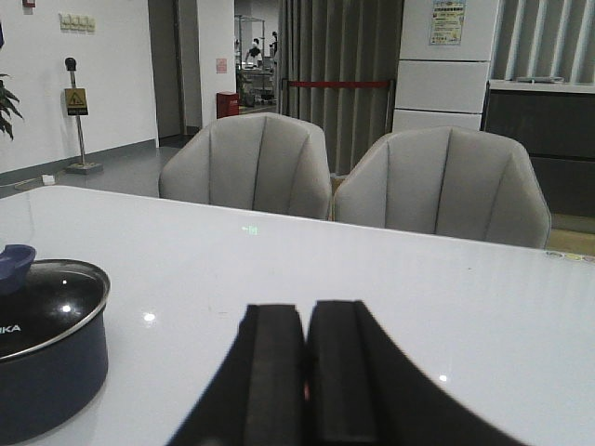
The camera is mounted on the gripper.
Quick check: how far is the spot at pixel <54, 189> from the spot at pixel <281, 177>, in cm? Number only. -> 55.9
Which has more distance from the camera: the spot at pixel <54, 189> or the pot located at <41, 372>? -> spot at pixel <54, 189>
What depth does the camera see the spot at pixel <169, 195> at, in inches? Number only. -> 48.8
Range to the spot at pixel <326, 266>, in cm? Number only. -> 73.9
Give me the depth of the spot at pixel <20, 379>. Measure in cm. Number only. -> 36.7
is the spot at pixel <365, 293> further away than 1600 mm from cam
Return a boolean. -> False
